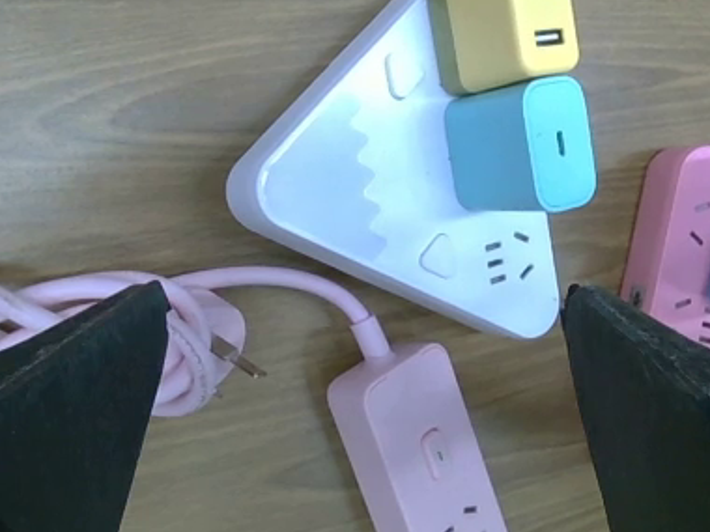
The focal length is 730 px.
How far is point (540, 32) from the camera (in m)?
0.225
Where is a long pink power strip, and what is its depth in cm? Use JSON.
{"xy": [398, 407], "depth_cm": 26.4}
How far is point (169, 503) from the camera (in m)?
0.273
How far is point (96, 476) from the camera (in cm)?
11.7
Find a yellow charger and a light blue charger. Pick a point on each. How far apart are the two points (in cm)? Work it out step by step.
Yellow charger: at (503, 19), depth ≈ 22.5 cm
Light blue charger: at (520, 140), depth ≈ 23.0 cm
Difference in the image plane ≈ 3.7 cm
Depth difference = 23.0 − 22.5 = 0.5 cm
Straight-line distance = √(difference in the image plane² + depth difference²) = √(3.7² + 0.5²) = 3.7 cm
